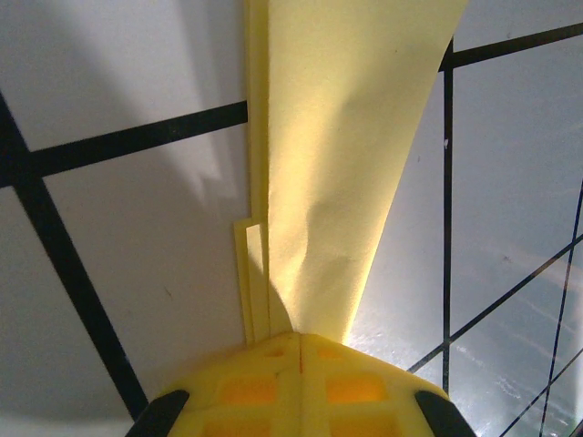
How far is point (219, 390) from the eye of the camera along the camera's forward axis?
0.222 feet

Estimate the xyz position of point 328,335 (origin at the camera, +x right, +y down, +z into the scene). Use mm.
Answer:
(10, 31, 98)

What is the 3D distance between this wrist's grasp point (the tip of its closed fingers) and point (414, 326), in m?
0.050

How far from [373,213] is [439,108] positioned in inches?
1.40

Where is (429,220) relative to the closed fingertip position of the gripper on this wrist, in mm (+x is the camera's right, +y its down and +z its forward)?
(42, -34, 17)

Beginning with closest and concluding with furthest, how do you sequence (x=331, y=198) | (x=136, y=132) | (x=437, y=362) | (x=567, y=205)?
(x=136, y=132)
(x=331, y=198)
(x=437, y=362)
(x=567, y=205)

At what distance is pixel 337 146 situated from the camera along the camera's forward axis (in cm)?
8.1

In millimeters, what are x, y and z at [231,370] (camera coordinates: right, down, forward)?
(-12, 30, 72)

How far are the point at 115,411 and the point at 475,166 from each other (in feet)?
0.392

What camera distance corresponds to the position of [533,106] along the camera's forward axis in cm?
12.5

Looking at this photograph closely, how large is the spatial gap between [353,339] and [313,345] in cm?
2.8

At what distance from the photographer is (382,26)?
0.256ft

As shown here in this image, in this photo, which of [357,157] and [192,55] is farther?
[357,157]

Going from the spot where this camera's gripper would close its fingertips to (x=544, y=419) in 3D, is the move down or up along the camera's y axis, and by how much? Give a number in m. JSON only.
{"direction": "down", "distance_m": 0.097}

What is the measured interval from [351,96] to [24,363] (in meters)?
0.080

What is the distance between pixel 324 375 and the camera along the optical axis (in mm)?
70

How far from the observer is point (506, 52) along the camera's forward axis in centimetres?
10.8

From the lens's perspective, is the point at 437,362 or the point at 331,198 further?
the point at 437,362

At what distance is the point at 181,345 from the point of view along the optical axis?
76 mm

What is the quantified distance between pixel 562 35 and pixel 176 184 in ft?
0.458

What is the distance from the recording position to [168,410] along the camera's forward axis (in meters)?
0.059

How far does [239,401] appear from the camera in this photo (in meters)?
0.071

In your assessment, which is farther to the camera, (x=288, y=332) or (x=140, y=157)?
(x=288, y=332)

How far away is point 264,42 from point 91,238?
1.85 inches

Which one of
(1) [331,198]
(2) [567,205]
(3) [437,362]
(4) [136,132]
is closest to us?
(4) [136,132]

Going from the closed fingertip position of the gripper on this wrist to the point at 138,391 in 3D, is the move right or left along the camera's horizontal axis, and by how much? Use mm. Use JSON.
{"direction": "left", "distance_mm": 33}

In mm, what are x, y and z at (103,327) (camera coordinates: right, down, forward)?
(-35, 20, 67)
